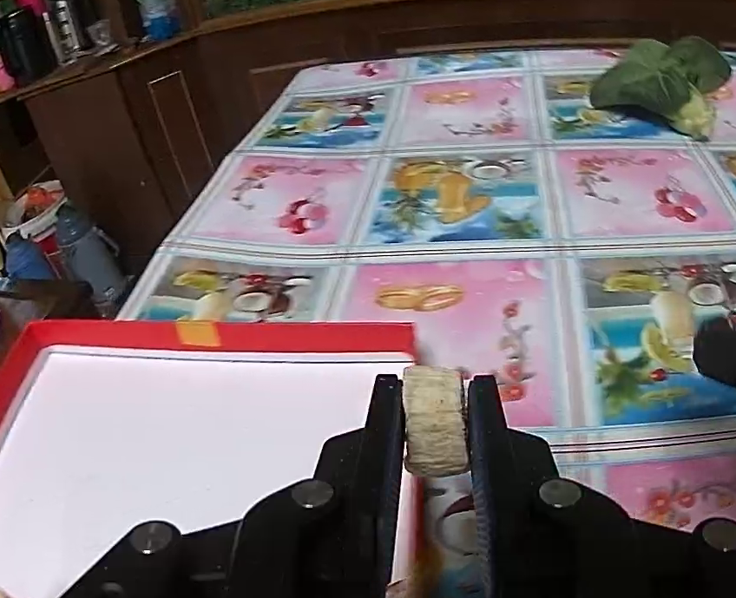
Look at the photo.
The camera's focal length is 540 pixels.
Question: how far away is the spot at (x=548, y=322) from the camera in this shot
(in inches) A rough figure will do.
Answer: 12 inches

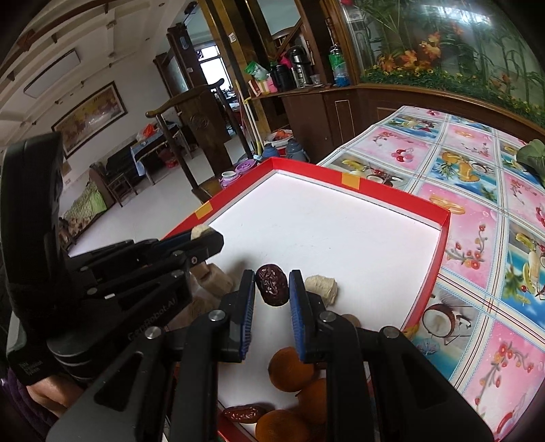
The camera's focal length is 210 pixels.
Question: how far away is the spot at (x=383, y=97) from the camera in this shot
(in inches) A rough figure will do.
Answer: 39 inches

